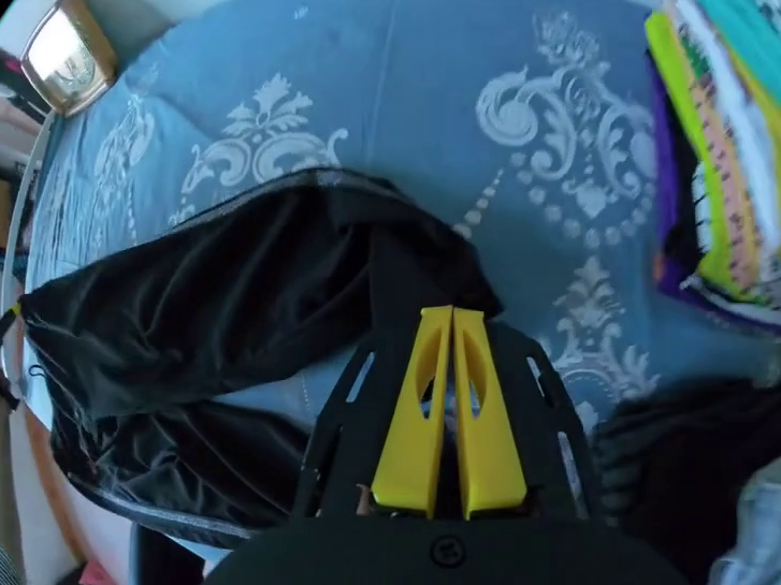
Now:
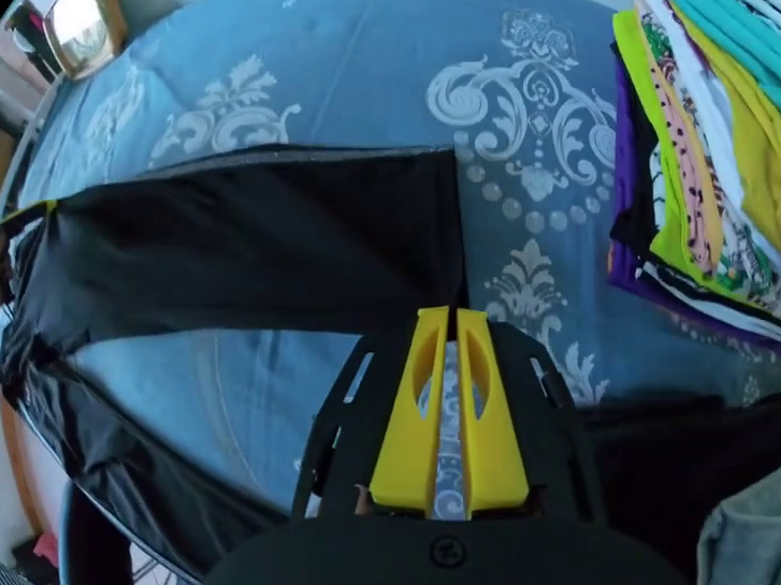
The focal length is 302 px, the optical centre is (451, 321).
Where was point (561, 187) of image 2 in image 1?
[611, 202]
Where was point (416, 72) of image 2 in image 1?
[460, 88]
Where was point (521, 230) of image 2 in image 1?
[581, 248]
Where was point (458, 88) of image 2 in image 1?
[506, 104]
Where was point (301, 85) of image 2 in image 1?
[339, 106]
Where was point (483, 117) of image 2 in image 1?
[535, 135]
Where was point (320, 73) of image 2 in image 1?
[359, 92]
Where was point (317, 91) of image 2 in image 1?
[360, 113]
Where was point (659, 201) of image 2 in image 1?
[704, 223]
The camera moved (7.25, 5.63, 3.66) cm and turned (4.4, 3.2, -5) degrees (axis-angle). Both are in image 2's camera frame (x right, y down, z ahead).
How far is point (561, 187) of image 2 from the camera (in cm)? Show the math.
In image 1: (611, 202)
Lens distortion: too large to triangulate
Depth ≈ 35.5 cm
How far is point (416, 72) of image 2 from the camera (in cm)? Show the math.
In image 1: (460, 88)
Lens distortion: too large to triangulate
Depth ≈ 35.8 cm
